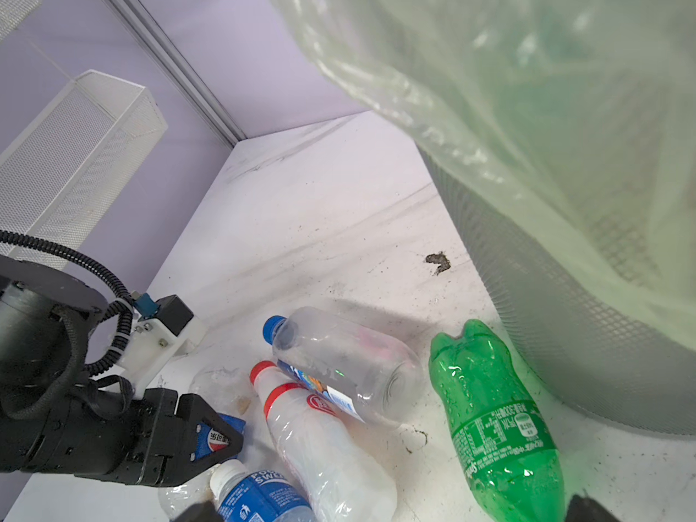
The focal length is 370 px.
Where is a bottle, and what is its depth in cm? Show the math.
Position in the image: (502, 440)
Opposite edges: (468, 482), (554, 446)
Apparent span = √((554 - 468)² + (482 - 446)²) = 93 px
Actual span ≈ 5.5 cm
Distance = focal length · actual span / apparent span = 370 · 5.5 / 93 = 21.9 cm
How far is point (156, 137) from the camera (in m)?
0.552
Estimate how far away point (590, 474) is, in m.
0.245
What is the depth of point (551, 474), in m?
0.215
